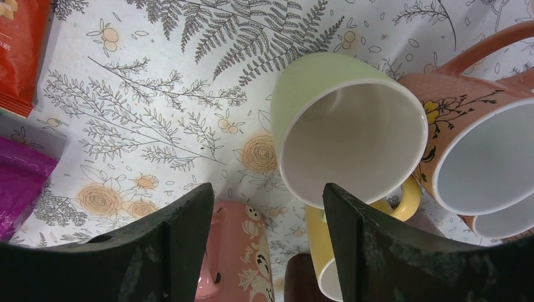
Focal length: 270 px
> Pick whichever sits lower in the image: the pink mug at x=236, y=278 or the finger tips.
the pink mug at x=236, y=278
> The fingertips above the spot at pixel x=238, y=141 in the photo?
no
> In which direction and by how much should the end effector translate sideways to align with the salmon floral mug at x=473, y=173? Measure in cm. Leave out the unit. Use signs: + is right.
14.5
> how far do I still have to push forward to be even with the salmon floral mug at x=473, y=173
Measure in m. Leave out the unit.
0.030
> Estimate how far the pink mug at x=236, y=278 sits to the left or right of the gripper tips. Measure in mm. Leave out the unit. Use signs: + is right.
-24
